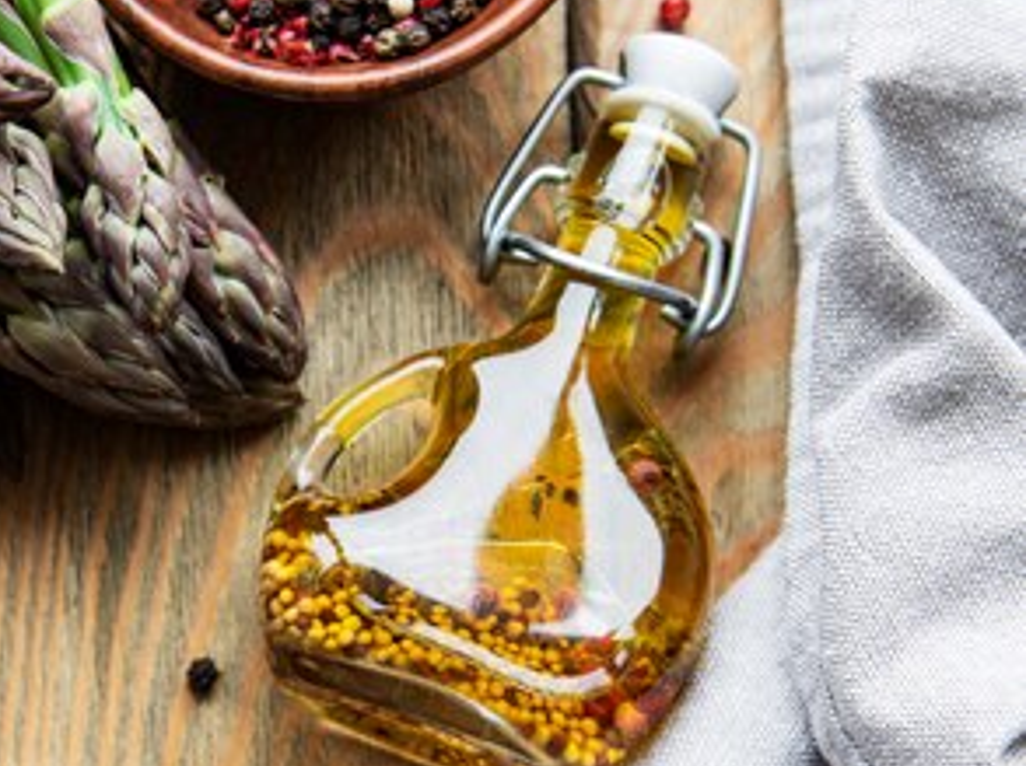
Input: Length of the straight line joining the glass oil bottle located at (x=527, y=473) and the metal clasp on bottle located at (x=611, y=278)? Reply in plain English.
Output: Roughly 3.7 cm.
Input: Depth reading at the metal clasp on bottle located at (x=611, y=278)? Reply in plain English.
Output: 61.6 cm.
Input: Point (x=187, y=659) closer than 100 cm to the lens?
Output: yep
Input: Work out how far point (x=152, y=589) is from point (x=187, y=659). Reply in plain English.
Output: Somewhere around 1.4 cm.
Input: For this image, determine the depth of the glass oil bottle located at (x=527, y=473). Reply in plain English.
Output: Roughly 62.2 cm from the viewpoint.
